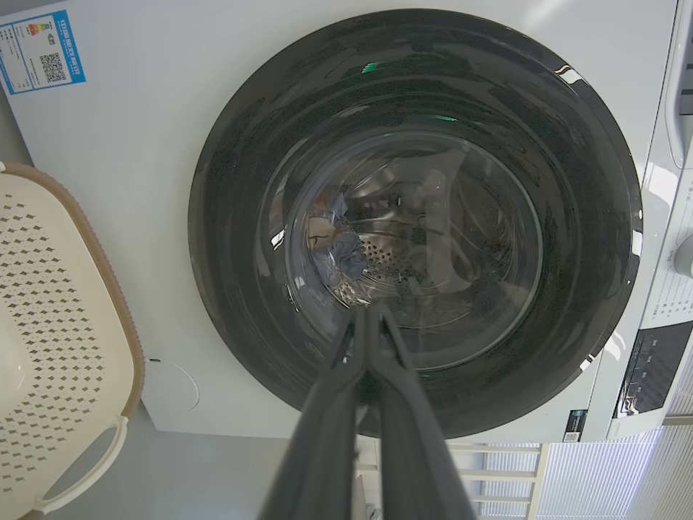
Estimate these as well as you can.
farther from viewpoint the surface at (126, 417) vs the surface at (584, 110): surface at (126, 417)
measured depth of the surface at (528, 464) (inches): 52
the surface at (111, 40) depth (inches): 14
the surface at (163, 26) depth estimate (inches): 13
